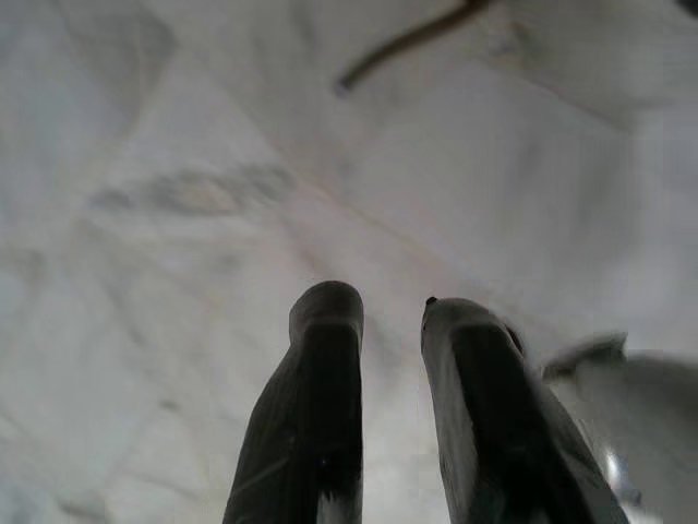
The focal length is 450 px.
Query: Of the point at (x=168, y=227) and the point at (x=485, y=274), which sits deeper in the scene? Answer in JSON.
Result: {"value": "point at (x=168, y=227)"}
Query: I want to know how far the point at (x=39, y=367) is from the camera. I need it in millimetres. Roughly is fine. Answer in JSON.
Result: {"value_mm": 835}
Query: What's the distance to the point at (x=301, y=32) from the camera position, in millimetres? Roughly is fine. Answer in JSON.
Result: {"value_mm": 789}
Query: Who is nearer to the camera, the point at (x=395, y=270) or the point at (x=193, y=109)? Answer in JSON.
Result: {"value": "point at (x=395, y=270)"}
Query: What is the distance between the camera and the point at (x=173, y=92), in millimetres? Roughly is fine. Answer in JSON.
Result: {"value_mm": 820}
